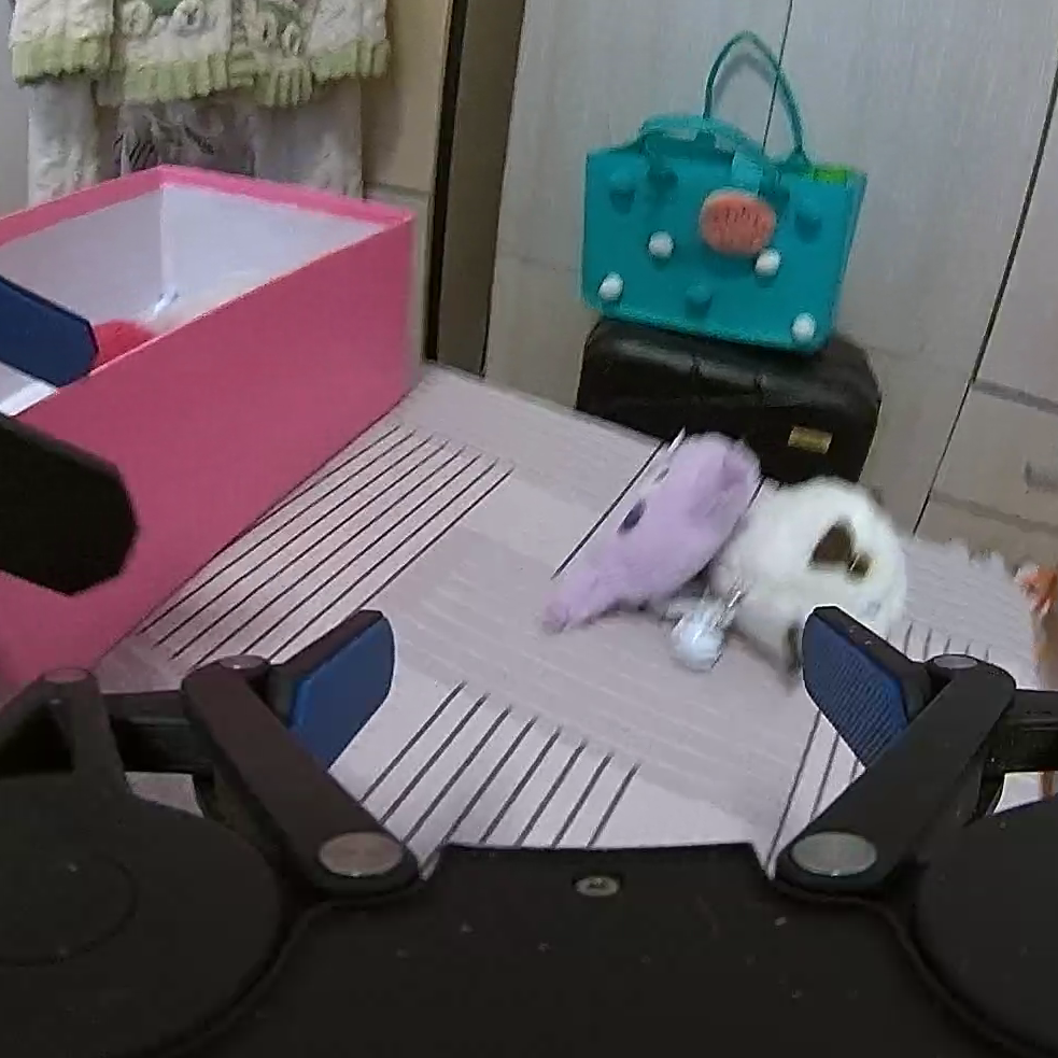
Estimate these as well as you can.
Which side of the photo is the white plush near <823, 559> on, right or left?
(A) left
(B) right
(B)

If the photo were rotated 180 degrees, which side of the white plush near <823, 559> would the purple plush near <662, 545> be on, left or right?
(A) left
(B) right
(B)

